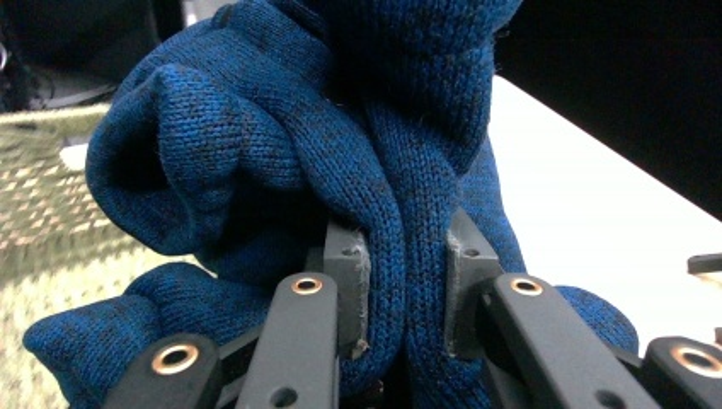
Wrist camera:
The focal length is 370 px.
Depth to the surface at [636, 227], please. Give it in cm.
Answer:
48.8 cm
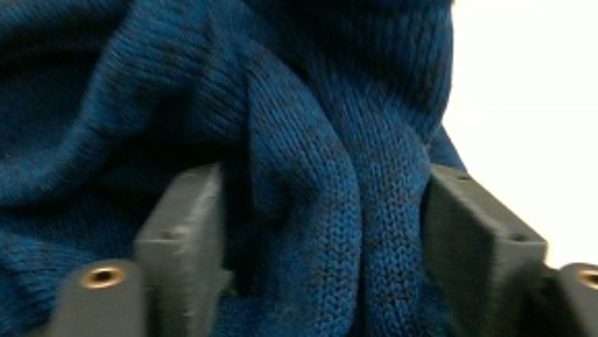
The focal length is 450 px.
Depth to the surface at [398, 15], please. Give it in cm.
Answer:
10.6 cm
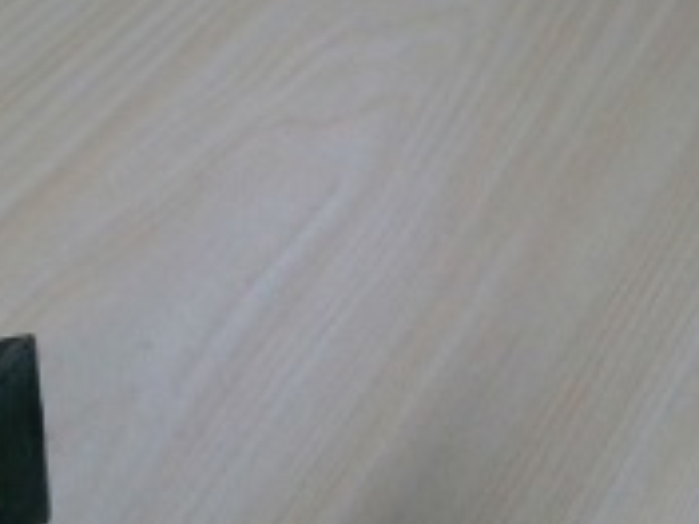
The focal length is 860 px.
Depth to the surface at [657, 212], please. Give it in cm.
Answer:
21.5 cm
